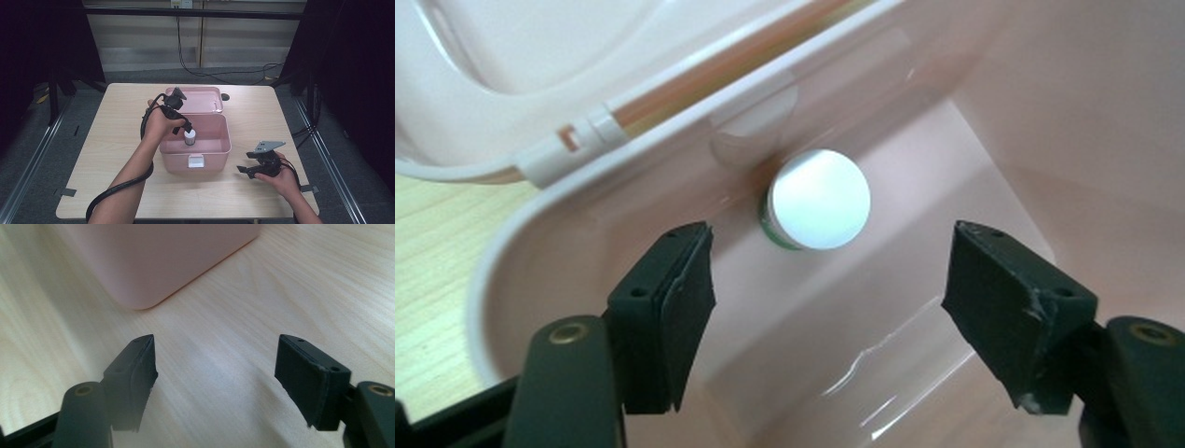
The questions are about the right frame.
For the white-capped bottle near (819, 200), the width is 4.2 centimeters.
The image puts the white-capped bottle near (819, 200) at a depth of 15.8 centimeters.
